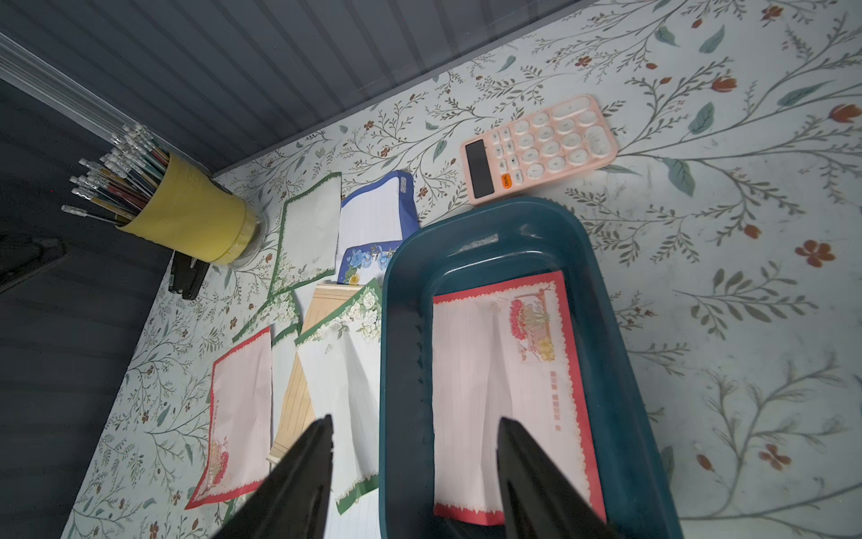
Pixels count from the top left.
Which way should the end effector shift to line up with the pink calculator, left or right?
Right, as far as I can tell.
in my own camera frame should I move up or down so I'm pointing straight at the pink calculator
Go up.
